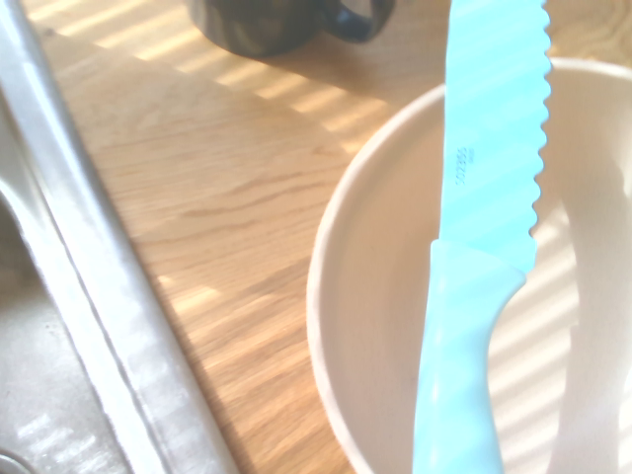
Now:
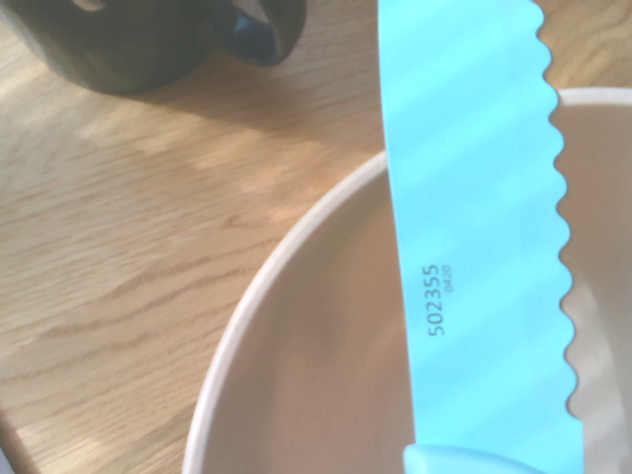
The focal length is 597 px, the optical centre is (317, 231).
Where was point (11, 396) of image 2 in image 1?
[158, 252]
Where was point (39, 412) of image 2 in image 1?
[176, 265]
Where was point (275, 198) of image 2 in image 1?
[350, 138]
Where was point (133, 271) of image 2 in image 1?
[248, 177]
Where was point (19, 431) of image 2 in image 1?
[159, 277]
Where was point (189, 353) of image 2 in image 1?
[281, 236]
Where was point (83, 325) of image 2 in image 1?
[211, 210]
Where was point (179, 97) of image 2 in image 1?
[288, 62]
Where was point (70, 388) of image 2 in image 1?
[199, 251]
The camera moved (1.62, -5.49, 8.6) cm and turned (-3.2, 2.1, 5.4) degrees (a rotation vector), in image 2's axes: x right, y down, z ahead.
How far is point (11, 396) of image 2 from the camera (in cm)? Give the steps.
Same point in image 1: (158, 252)
Lens distortion: small
Corrected for the turn = (158, 252) rotated by (3.2, -2.1, -5.4) degrees = (136, 235)
Parallax in y = 235 − 396 = -161 px
Pixels from centre = 235 − 231 = 4 px
Depth = (focal length × move down − pixels from centre × move ahead) / parallax = (597 × (-5.49) − 4 × 8.6) / (-161) = (-3277.53 − 34.4) / (-161) = -3311.93 / (-161) = 20.6 cm
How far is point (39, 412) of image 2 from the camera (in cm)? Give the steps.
Same point in image 1: (176, 265)
Lens distortion: small
Corrected for the turn = (176, 265) rotated by (3.2, -2.1, -5.4) degrees = (155, 246)
Parallax in y = 246 − 412 = -166 px
Pixels from centre = 246 − 231 = 15 px
Depth = (focal length × move down − pixels from centre × move ahead) / parallax = (597 × (-5.49) − 15 × 8.6) / (-166) = (-3277.53 − 129) / (-166) = -3406.53 / (-166) = 20.5 cm
